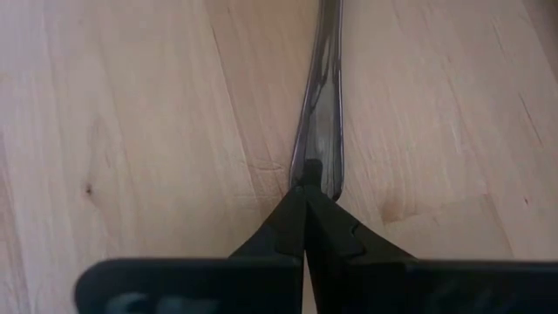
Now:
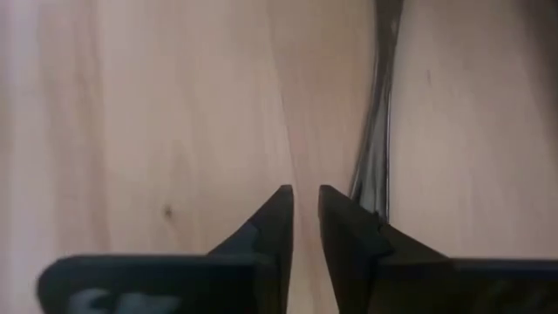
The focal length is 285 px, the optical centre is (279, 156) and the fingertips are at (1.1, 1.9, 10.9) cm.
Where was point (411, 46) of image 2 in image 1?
out of view
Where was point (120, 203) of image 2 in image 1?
[30, 186]
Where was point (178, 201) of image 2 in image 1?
[99, 178]
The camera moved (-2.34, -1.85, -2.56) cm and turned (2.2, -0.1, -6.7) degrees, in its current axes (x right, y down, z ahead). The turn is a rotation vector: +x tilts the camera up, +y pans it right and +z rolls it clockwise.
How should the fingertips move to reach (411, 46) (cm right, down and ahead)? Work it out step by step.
Same point in image 1: out of view, so can't triangulate
Depth by eye ≈ 15.9 cm
Right of the camera = (x − centre x) × depth ÷ focal length = (411 − 279) × 15.9 ÷ 285 = 7.4 cm
Down from the camera = (y − centre y) × depth ÷ focal length = (46 − 156) × 15.9 ÷ 285 = -6.1 cm
Offset = (right, down, depth) − fingertips = (7.4, -6.1, 15.9) − (1.1, 1.9, 10.9) = (6.3, -8.0, 5.0) cm
Would the fingertips close on that exact spot? no
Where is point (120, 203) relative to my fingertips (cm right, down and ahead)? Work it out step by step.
Same point in image 1: (30, 186)
Lens distortion: small
Corrected for the turn = (30, 186) rotated by (-2.2, 0.1, 6.7) degrees = (28, 168)
Disparity in x = 28 − 120 = -92 px
Pixels from centre = 28 − 279 = -251 px
Depth = (focal length × move right − pixels from centre × move ahead) ÷ disparity = (285 × (-2.34) − (-251) × (-2.56)) ÷ (-92) = (-666.9 − 642.56) ÷ (-92) = -1309.46 ÷ (-92) = 14.2 cm
Right of the camera = (x − centre x) × depth ÷ focal length = (120 − 279) × 14.2 ÷ 285 = -7.9 cm
Down from the camera = (y − centre y) × depth ÷ focal length = (203 − 156) × 14.2 ÷ 285 = 2.3 cm
Offset = (right, down, depth) − fingertips = (-7.9, 2.3, 14.2) − (1.1, 1.9, 10.9) = (-9.0, 0.4, 3.3) cm
Would the fingertips close on that exact spot? no
